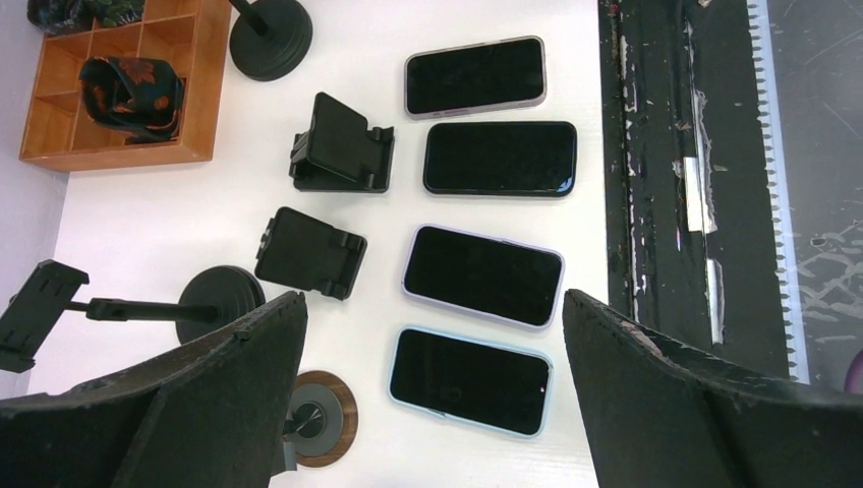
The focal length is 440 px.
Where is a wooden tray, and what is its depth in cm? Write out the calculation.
Position in the image: (181, 33)
Edges: (125, 26), (125, 166)
Size in the image = 166 − 26 = 140 px
True size ≈ 18.2 cm
Distance = focal length × true size ÷ size in the image = 440 × 18.2 ÷ 140 = 57.2 cm
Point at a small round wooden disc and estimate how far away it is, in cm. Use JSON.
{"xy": [325, 378], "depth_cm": 45.2}
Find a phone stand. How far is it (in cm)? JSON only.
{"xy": [343, 153], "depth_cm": 42.5}
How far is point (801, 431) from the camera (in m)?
0.05
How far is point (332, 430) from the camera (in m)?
0.43
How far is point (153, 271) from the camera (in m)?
0.54
